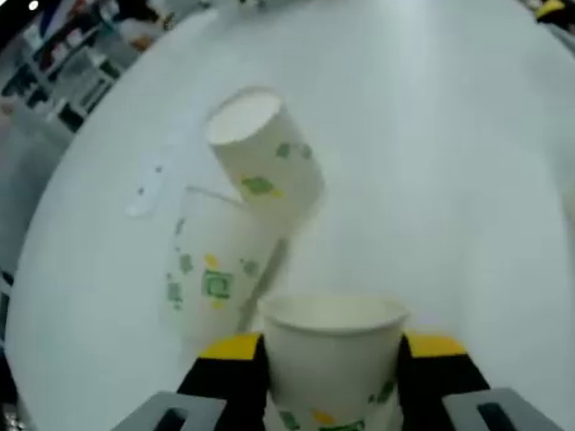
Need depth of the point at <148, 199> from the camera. roughly 0.289 m
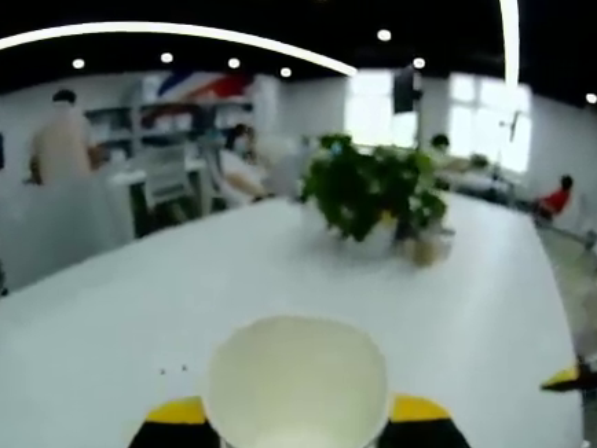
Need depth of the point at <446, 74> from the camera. roughly 4.568 m
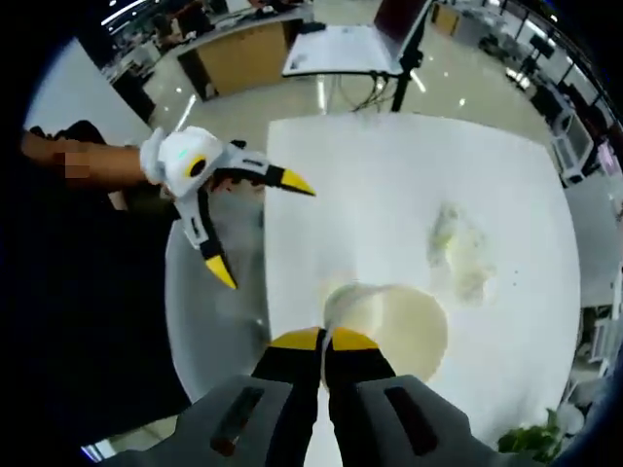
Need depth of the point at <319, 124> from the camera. roughly 0.471 m
